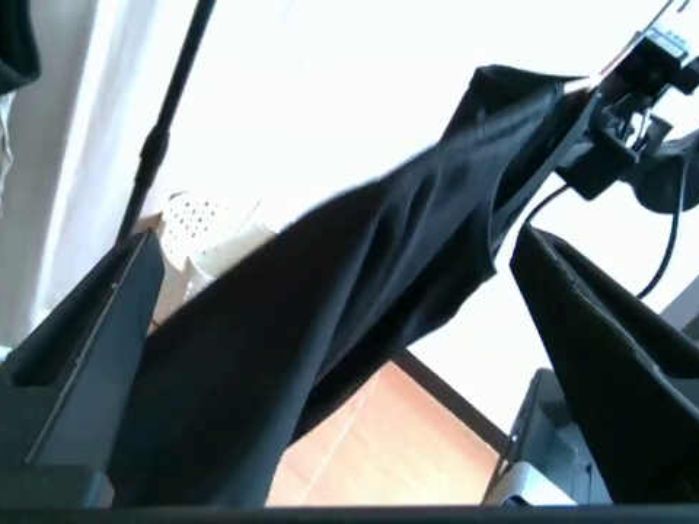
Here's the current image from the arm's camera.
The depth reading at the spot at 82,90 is 0.7 meters.
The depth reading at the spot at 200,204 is 1.4 meters.
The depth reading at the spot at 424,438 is 1.7 meters.
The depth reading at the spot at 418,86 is 1.5 meters.
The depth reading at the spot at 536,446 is 0.6 meters.
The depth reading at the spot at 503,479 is 0.5 meters.
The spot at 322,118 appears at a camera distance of 1.6 meters.
